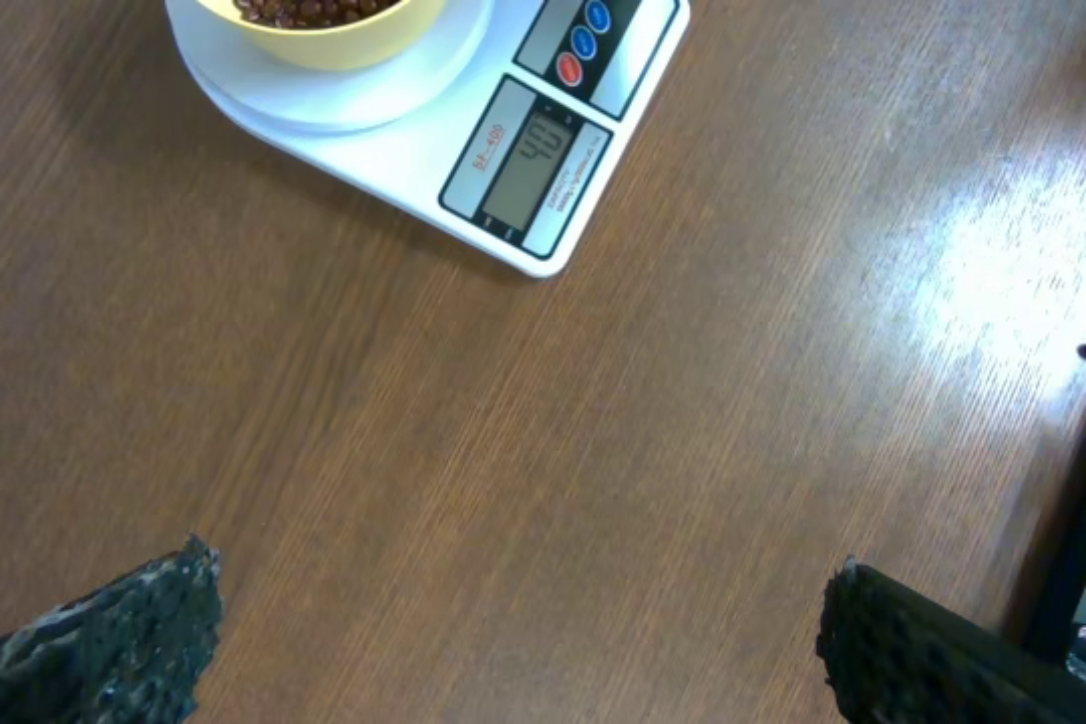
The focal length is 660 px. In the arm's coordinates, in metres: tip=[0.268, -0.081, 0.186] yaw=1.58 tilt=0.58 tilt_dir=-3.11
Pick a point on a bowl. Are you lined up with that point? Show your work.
Bowl: at (350, 47)
Where the gripper would land: (535, 492)
Gap right in the picture ≈ -0.069 m
Gap up in the picture ≈ 0.167 m
Picture right, in the arm's axes = (cos(yaw), sin(yaw)) = (cos(1.58), sin(1.58)) = (-0.009, 1.000)
Picture up, in the arm's axes = (-sin(yaw), cos(yaw)) = (-1.000, -0.009)
Move = gap right · picture right + gap up · picture up = -0.069 · (-0.009, 1.000) + 0.167 · (-1.000, -0.009) = (-0.166, -0.071) m
Goal = tip + move = (0.268, -0.081) + (-0.166, -0.071) = (0.102, -0.152) m
Distance to move = √((-0.166)² + (-0.071)²) = 0.181 m
Lined up (within 0.02 m)? 0.181 ≥ 0.02, so no
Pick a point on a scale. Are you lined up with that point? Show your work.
Scale: at (475, 129)
Where the gripper would land: (535, 492)
Gap right in the picture ≈ -0.028 m
Gap up in the picture ≈ 0.158 m
Picture right, in the arm's axes = (cos(yaw), sin(yaw)) = (cos(1.58), sin(1.58)) = (-0.009, 1.000)
Picture up, in the arm's axes = (-sin(yaw), cos(yaw)) = (-1.000, -0.009)
Move = gap right · picture right + gap up · picture up = -0.028 · (-0.009, 1.000) + 0.158 · (-1.000, -0.009) = (-0.158, -0.029) m
Goal = tip + move = (0.268, -0.081) + (-0.158, -0.029) = (0.110, -0.110) m
Distance to move = √((-0.158)² + (-0.029)²) = 0.161 m
Lined up (within 0.02 m)? 0.161 ≥ 0.02, so no
